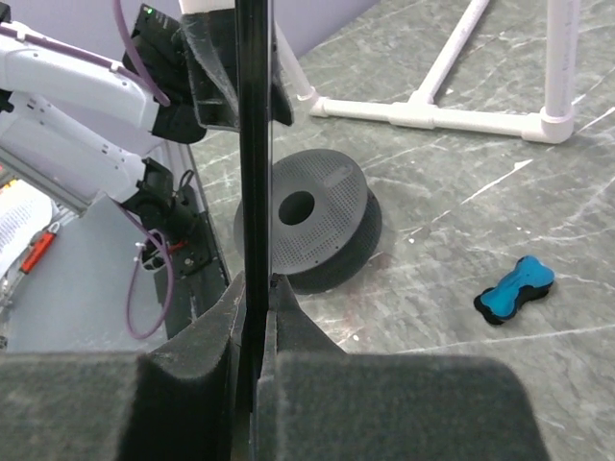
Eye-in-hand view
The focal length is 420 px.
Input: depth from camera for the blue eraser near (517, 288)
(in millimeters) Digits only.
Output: 440
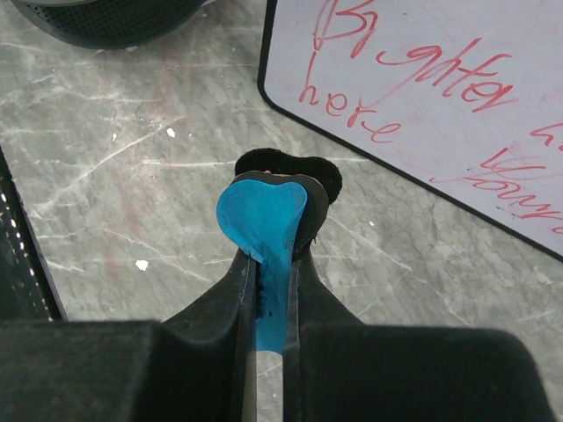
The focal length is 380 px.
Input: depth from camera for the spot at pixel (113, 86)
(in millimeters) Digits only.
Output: 308
